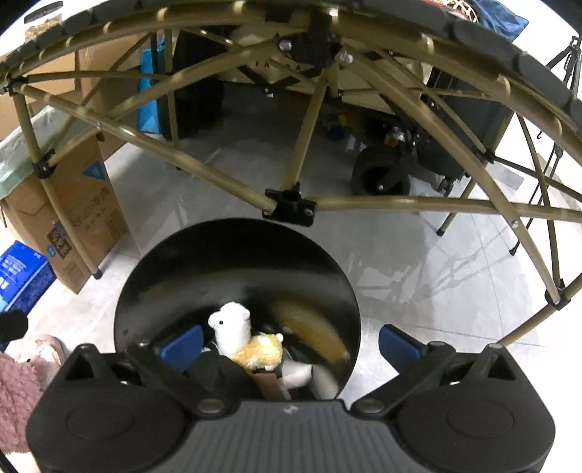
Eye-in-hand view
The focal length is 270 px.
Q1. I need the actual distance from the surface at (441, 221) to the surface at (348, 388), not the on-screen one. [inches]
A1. about 23.8 inches

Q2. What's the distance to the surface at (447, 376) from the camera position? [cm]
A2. about 7.6 centimeters

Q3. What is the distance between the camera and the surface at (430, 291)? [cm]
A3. about 59.3 centimeters

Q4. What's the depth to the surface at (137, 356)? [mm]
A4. about 75 millimeters

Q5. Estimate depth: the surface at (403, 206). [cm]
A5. about 21.7 centimeters

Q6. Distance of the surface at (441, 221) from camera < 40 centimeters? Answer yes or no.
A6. no

